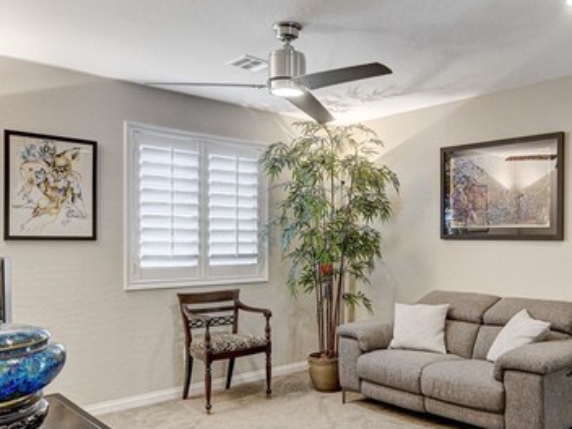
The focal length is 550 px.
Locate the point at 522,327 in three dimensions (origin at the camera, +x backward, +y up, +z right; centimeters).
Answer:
(-359, -78, 163)

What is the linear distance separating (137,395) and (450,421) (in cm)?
245

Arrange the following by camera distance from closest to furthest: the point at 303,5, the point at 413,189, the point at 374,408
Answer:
the point at 303,5 → the point at 374,408 → the point at 413,189

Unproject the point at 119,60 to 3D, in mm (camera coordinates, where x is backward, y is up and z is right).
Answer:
(-4051, 1044, -1106)

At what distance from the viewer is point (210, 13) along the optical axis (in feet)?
10.3

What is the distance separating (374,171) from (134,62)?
212 cm

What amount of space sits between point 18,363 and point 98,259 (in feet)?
11.4

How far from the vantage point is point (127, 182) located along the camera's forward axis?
459cm

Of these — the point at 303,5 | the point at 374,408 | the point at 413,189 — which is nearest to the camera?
the point at 303,5

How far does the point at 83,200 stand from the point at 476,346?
3.15 m

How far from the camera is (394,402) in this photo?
3893 mm

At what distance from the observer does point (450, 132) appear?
4744 mm

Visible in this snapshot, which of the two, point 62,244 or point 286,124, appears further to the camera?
point 286,124

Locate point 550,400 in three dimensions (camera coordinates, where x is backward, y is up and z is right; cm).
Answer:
(-298, -109, 154)

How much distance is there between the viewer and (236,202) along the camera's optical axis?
517cm

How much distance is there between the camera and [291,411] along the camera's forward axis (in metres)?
4.22

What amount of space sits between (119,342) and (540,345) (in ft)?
10.2

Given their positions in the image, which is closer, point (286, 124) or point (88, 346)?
point (88, 346)

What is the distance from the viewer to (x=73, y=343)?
4.28m

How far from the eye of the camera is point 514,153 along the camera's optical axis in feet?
13.8

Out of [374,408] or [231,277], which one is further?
[231,277]

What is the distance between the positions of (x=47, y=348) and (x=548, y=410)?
2807 millimetres

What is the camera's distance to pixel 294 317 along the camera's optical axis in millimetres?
5513
